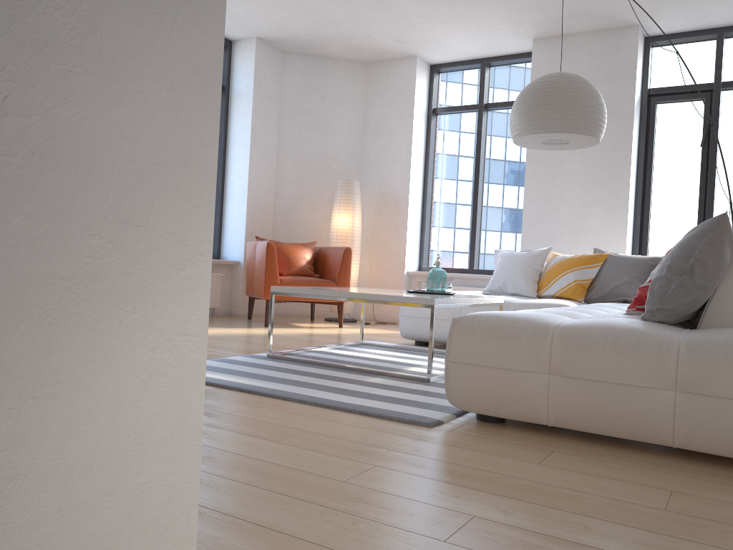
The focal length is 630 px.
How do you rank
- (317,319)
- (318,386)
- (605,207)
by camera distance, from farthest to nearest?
(317,319) → (605,207) → (318,386)

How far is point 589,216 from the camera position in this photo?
6084mm

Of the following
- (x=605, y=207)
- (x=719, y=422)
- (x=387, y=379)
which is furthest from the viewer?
(x=605, y=207)

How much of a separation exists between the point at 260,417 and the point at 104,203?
71.0 inches

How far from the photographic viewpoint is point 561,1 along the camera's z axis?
5499 mm

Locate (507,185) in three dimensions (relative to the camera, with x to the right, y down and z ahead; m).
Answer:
(1.56, -0.99, 6.99)

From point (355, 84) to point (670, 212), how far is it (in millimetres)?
3678

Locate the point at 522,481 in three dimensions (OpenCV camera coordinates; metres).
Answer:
(0.44, 0.58, 1.79)

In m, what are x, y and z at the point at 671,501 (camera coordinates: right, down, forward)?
(0.81, 0.60, 1.69)

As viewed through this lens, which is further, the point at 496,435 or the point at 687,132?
the point at 687,132

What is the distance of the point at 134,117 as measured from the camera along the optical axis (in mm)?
693

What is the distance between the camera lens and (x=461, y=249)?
725 centimetres

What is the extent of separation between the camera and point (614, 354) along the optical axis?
2178 mm

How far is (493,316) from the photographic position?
245 centimetres

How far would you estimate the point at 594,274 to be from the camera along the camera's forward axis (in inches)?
194

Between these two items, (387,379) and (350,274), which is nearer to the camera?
(387,379)

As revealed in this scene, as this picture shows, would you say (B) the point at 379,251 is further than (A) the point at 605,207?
Yes

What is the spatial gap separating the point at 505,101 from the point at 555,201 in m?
1.46

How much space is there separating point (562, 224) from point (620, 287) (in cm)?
153

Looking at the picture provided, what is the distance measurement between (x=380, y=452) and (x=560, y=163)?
4914 mm

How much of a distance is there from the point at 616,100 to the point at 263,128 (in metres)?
3.62

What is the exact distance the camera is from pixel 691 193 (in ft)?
19.9

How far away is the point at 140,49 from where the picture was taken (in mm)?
696
